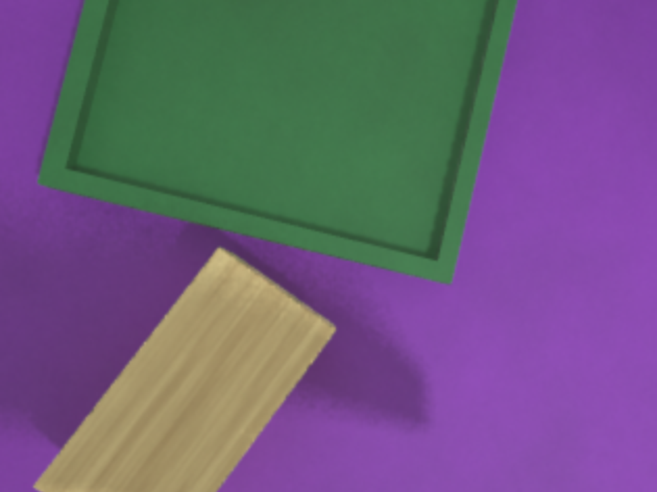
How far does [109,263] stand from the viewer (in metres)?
0.23

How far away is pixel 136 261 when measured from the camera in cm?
23.0

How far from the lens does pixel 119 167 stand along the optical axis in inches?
9.00

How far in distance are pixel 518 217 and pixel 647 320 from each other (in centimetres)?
6.2

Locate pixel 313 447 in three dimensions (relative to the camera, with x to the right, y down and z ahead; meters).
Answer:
(-0.004, 0.067, 0.226)

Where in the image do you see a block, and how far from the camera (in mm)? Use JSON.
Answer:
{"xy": [186, 407], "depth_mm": 198}

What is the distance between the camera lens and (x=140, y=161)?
0.23 m

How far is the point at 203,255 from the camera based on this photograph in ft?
0.76

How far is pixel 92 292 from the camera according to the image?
0.23m

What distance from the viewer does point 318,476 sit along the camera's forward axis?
226mm

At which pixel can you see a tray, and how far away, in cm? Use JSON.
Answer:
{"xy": [295, 82], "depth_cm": 23.1}

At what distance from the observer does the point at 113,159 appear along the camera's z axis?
229 mm

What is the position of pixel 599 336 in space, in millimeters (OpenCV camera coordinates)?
(97, 33, 229)
